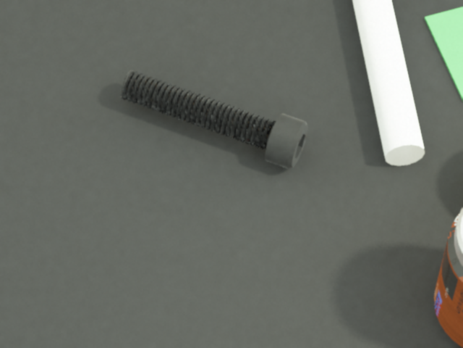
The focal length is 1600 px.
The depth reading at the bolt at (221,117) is 98.9 centimetres.
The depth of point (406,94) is 99.6 centimetres.
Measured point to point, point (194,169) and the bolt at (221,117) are 3.6 centimetres apart.
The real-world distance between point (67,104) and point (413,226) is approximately 23.3 centimetres.
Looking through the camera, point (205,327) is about 94.1 centimetres away.
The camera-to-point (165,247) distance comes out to 96.8 centimetres.
